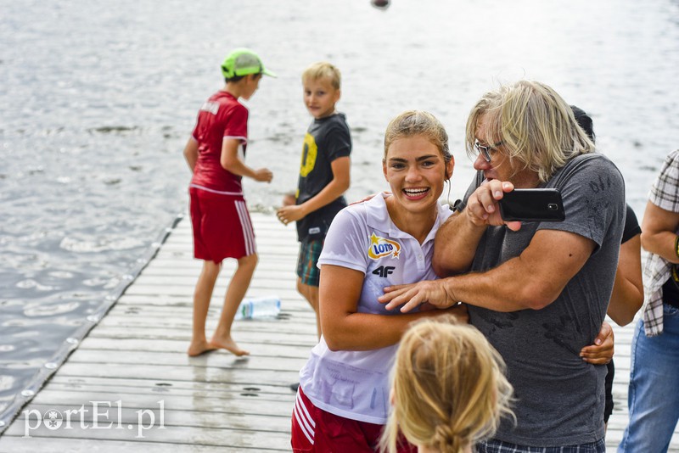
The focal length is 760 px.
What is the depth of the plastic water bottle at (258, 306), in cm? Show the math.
Edges: (238, 309), (281, 307)
Real size ~ 30.9 cm
Apparent size = sqrt((281 - 238)**2 + (309 - 307)**2) = 43 px
Depth = focal length * real size / apparent size = 760 * 30.9 / 43 = 546.1 cm
